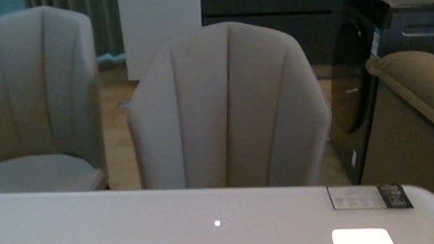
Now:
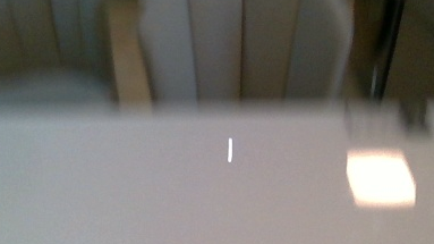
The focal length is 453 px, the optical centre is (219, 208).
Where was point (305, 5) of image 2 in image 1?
[285, 87]
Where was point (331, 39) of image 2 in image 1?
[311, 117]
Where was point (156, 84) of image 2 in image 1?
[146, 162]
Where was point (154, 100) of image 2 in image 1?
[144, 177]
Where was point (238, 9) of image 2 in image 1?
[223, 92]
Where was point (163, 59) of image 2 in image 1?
[152, 138]
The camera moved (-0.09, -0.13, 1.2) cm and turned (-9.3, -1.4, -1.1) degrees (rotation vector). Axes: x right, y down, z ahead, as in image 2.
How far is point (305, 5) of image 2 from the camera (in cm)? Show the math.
Match in image 1: (285, 87)
Lens distortion: small
Corrected for the turn = (285, 87) rotated by (9.3, 1.4, 1.1) degrees = (304, 5)
Parallax in x = 304 - 305 = -1 px, too small to triangulate
Depth ≈ 101.2 cm
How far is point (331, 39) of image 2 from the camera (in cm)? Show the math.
Match in image 1: (311, 117)
Lens distortion: small
Corrected for the turn = (311, 117) rotated by (9.3, 1.4, 1.1) degrees = (330, 38)
Parallax in x = 330 - 331 = -1 px, too small to triangulate
Depth ≈ 101.4 cm
